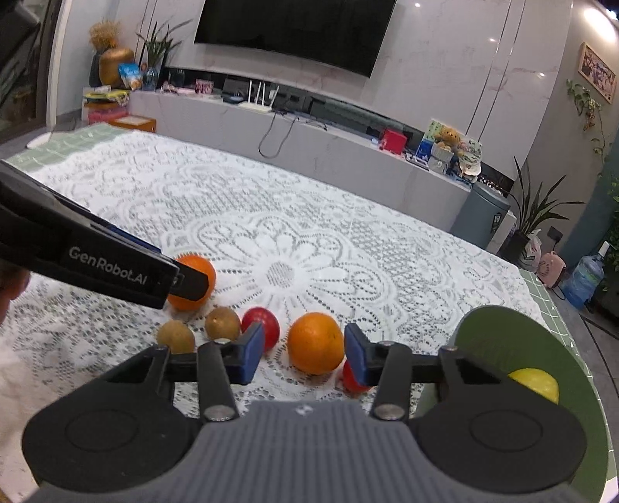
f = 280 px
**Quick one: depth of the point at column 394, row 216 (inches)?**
Around 19.6in.

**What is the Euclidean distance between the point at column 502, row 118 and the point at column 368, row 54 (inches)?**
Estimated: 37.9in.

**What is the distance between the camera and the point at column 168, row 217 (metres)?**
It's about 0.313m away.

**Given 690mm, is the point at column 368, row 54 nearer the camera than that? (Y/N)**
N

